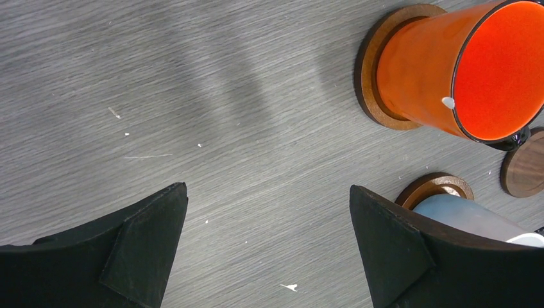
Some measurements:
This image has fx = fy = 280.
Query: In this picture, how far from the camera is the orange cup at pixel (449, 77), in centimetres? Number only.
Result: 16.4
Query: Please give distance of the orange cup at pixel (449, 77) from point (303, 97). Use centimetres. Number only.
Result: 11.1
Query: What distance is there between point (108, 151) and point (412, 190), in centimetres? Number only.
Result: 29.2
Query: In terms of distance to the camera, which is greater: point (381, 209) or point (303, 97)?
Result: point (303, 97)
